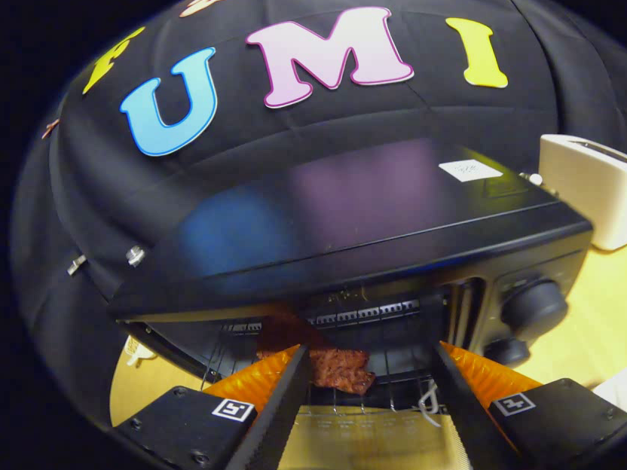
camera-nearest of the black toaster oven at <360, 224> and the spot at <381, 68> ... black toaster oven at <360, 224>
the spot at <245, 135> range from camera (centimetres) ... 54
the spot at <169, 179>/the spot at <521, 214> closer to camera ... spot at <521, 214>
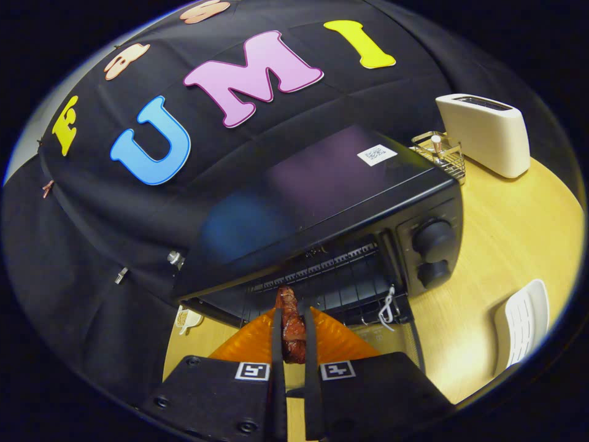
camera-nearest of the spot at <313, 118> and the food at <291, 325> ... food at <291, 325>
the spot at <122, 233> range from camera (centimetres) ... 65
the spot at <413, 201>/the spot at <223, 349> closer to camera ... spot at <223, 349>
